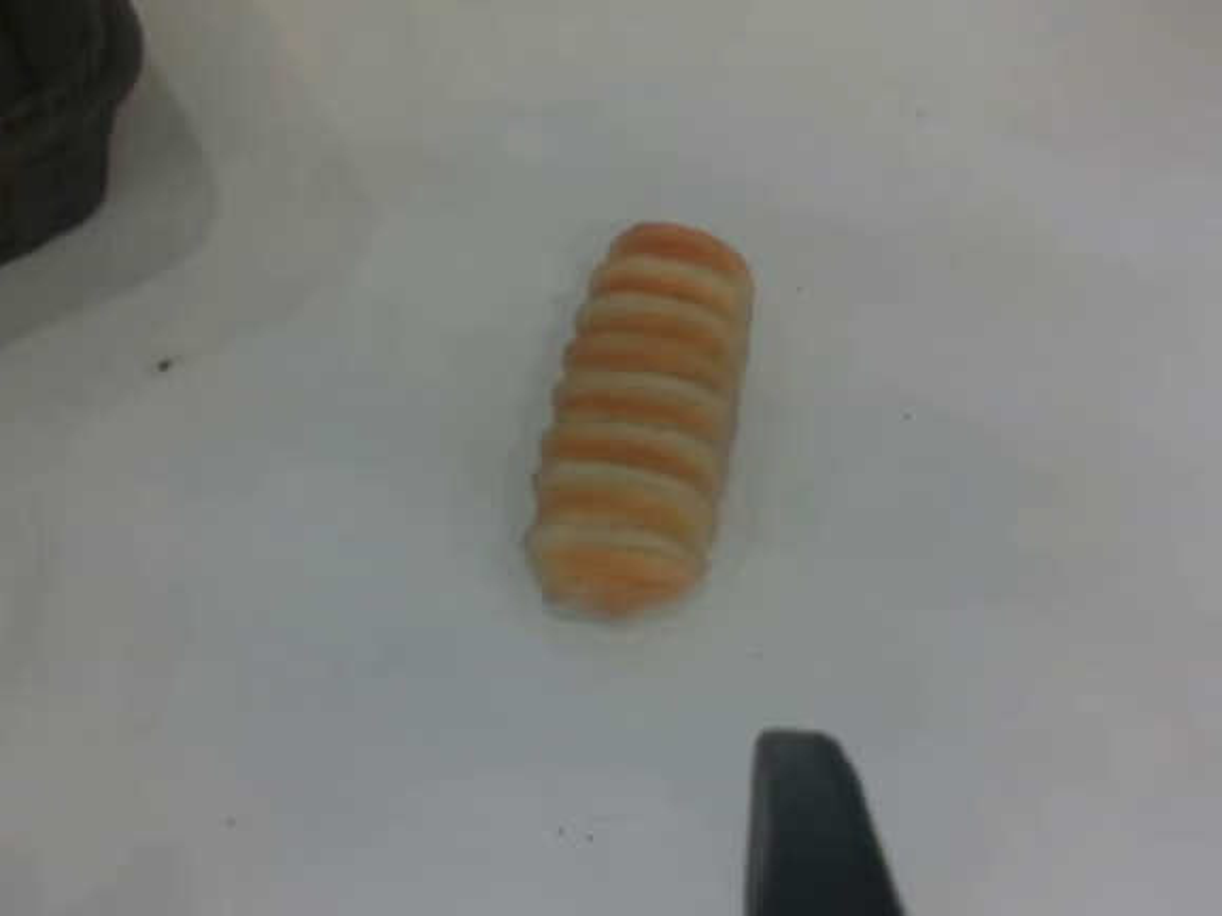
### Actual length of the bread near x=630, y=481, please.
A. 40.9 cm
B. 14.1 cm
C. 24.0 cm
B.

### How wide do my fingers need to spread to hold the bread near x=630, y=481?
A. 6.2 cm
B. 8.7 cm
A.

